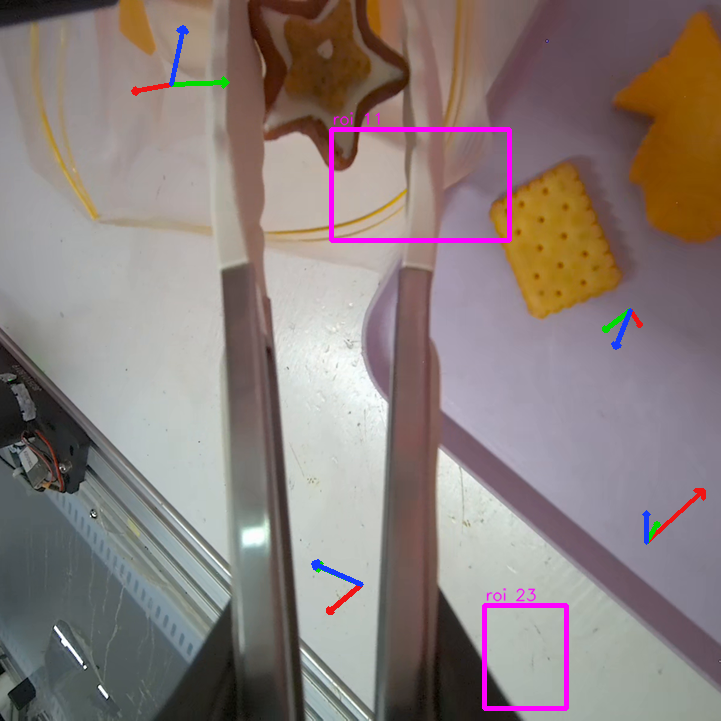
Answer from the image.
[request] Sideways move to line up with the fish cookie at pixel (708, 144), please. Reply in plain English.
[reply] The lateral offset of the fish cookie at pixel (708, 144) from the gripper fingertips is 11.6 centimeters to the right.
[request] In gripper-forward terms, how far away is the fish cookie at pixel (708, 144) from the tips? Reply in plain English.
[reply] The forward offset of the fish cookie at pixel (708, 144) from the gripper's fingertips along the gripper's axis is 8.3 centimeters.
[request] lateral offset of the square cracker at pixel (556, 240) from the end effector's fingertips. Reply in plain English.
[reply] The off-center distance of the square cracker at pixel (556, 240) from the gripper centerline is 8.3 centimeters to the right.
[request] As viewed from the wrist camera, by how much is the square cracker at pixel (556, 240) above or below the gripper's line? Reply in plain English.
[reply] In the eye-in-hand camera, the up/down gap between the gripper's aim and the square cracker at pixel (556, 240) is 5.6 centimeters up.
